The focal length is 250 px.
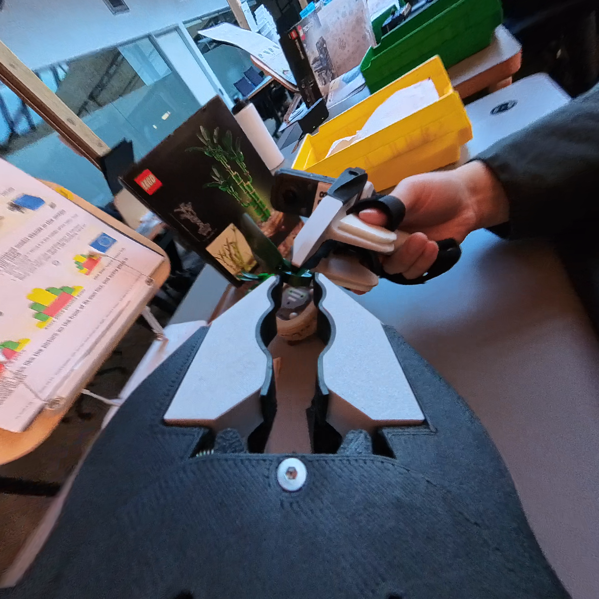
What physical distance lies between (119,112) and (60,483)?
502.4 centimetres

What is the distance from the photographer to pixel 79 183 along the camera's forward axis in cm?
350.6

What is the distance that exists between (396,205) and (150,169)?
347mm

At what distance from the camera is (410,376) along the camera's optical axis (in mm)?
75

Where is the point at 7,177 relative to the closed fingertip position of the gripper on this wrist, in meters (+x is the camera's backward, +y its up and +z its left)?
(-0.194, 0.154, 0.401)

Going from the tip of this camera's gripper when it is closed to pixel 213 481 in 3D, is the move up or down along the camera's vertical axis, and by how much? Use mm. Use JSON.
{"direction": "down", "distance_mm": 50}

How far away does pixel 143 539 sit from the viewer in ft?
0.139

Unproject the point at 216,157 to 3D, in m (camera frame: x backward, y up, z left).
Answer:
(-0.392, 0.222, 0.129)

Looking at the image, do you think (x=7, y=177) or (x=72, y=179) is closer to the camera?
(x=7, y=177)

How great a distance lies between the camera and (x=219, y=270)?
1.467 ft

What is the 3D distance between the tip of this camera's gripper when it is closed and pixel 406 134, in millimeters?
373

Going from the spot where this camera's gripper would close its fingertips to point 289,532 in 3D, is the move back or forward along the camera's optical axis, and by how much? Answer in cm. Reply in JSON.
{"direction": "back", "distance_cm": 11.0}

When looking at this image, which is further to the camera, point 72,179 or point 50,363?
point 72,179

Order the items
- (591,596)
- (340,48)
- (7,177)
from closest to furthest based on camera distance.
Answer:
(591,596)
(7,177)
(340,48)

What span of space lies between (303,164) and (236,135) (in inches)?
7.23

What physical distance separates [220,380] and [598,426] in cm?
24.7

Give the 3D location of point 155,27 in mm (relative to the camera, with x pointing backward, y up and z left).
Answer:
(-4511, 4886, 2579)

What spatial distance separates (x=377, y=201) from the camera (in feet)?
0.573

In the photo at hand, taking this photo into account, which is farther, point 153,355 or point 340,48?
point 340,48

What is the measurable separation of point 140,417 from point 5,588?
540mm

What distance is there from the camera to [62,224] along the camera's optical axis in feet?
1.208

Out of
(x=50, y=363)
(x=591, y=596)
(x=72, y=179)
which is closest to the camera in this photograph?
(x=591, y=596)

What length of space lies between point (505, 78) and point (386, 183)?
36.6cm

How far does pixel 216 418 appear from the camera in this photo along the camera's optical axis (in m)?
0.064

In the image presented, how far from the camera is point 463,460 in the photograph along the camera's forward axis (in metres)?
0.056

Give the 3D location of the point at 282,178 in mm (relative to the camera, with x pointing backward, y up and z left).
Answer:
(-263, 126, 17)

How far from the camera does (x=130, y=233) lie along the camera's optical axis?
425 millimetres
